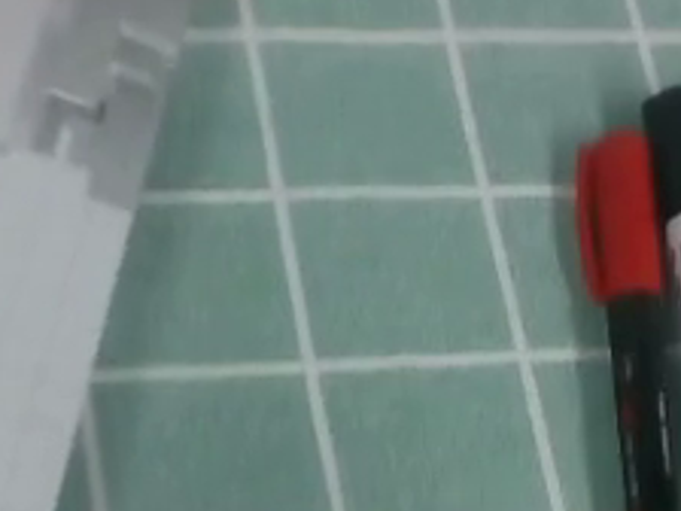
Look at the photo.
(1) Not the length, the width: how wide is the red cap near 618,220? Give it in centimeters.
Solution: 1.7 centimeters
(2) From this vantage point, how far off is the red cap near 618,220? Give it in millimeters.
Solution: 404 millimeters
